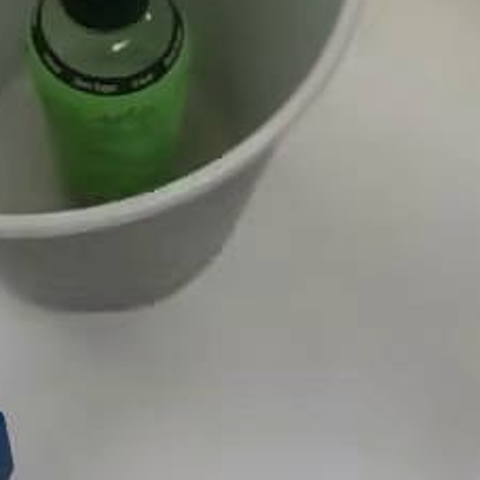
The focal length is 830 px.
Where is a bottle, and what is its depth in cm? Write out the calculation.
Location: (111, 62)
Opposite edges: (35, 81), (187, 36)
Apparent span = √((187 - 35)² + (81 - 36)²) = 159 px
Real span ≈ 5.9 cm
Distance from the camera = focal length · real span / apparent span = 830 · 5.9 / 159 = 30.8 cm
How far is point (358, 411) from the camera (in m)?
0.44
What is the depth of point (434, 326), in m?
0.46
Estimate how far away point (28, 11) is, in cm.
44.1
